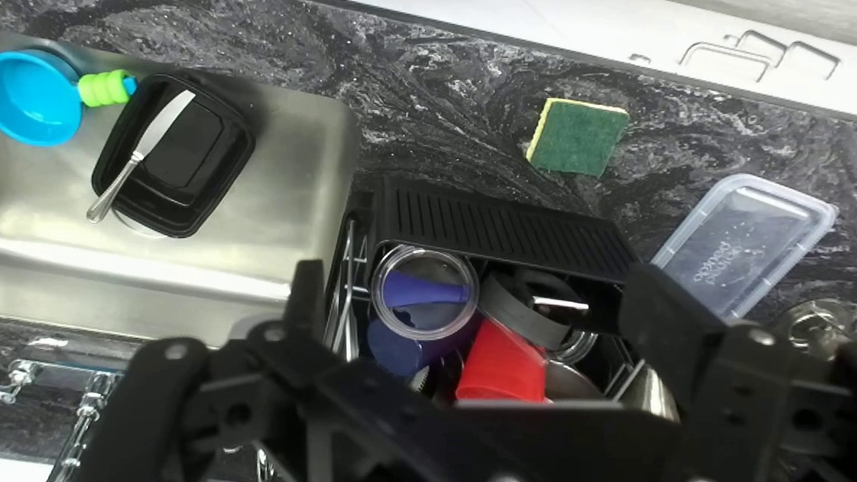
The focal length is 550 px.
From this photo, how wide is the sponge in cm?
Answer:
8.9
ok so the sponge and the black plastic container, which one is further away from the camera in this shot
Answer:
black plastic container
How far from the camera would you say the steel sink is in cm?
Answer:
76.6
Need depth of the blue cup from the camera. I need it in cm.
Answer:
69.4
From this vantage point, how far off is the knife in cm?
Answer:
71.6
